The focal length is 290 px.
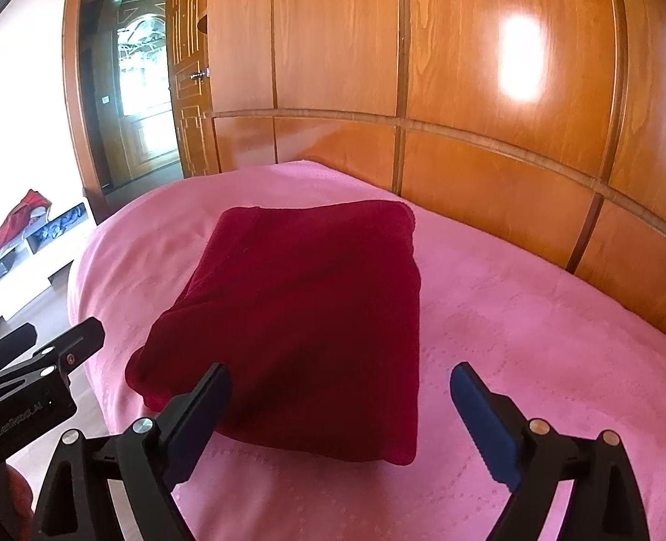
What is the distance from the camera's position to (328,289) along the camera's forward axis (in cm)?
18.5

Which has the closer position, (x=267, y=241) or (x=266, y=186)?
(x=267, y=241)

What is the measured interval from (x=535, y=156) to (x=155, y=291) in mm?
563

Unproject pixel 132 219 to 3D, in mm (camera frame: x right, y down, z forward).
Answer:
(-371, -100, 445)

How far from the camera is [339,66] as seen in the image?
1.651 ft

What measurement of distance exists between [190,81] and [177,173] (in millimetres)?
1444

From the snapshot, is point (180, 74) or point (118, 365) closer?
point (118, 365)

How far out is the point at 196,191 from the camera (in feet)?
1.726

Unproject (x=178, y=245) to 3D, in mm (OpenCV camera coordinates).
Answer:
(-224, -38, 383)

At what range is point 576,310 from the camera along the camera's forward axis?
27.6 centimetres

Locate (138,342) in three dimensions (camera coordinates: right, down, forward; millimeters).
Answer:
(-197, 70, 241)

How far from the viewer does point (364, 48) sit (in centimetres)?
44.6

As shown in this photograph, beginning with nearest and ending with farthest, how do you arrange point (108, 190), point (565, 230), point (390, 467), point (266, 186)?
point (390, 467) < point (565, 230) < point (266, 186) < point (108, 190)

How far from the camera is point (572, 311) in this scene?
27.0cm

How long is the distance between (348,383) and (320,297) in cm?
5.6

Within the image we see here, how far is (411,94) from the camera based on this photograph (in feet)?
1.468

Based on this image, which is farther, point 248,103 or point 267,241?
point 248,103

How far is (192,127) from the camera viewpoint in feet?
5.909

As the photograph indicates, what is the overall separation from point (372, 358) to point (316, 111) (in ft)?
2.028

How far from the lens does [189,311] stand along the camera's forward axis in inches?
6.84

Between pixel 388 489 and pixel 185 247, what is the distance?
380mm

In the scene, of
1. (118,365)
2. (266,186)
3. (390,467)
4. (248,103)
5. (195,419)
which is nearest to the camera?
(195,419)

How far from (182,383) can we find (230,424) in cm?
3.7
